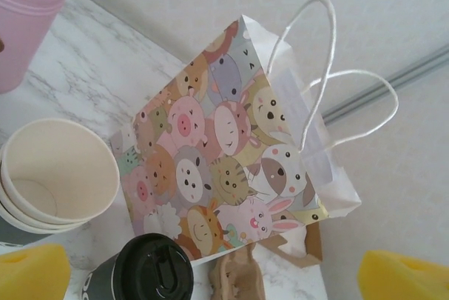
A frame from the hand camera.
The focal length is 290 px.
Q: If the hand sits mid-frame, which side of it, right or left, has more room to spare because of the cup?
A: Right.
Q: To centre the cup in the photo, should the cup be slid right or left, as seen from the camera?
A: Right.
